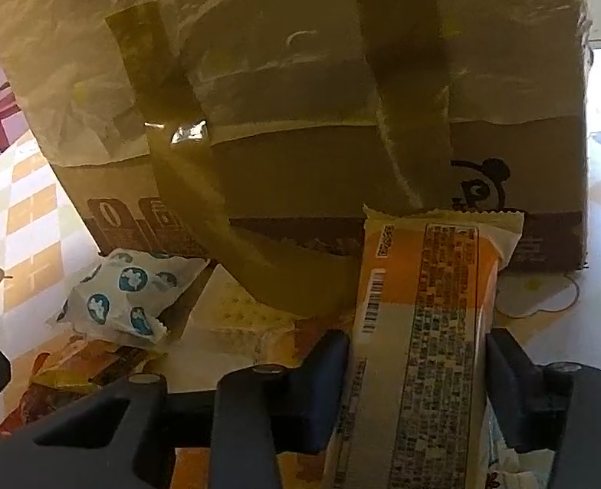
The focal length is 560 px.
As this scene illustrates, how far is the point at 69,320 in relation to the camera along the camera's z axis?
300 mm

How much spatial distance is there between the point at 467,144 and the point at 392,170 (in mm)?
32

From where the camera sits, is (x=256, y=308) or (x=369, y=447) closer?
(x=369, y=447)

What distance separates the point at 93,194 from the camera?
0.312 meters

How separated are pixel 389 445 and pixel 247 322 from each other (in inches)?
5.90

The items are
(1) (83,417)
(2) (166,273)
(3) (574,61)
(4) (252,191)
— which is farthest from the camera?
(2) (166,273)

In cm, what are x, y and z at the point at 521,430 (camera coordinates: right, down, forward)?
(3.7, 3.3, 9.0)

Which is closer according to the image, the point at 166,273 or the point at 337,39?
the point at 337,39

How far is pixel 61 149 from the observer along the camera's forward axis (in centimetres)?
29.3

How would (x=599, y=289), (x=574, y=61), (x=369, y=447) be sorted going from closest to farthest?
(x=369, y=447) < (x=574, y=61) < (x=599, y=289)

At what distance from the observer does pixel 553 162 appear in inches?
7.77

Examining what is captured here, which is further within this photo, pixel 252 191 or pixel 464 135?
pixel 252 191

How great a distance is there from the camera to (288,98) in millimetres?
215

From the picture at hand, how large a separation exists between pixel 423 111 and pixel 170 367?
0.557 feet

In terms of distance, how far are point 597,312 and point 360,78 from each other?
135 mm

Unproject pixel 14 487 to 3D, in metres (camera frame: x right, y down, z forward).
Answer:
(-0.037, 0.030, 0.060)

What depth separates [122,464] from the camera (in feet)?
0.224

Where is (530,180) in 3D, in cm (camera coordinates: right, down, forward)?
(8.8, -2.4, 20.5)

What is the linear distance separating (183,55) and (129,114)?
5.0cm

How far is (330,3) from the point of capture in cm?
18.2

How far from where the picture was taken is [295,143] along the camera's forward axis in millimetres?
228

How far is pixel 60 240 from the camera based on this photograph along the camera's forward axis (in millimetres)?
399

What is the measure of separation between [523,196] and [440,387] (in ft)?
0.407
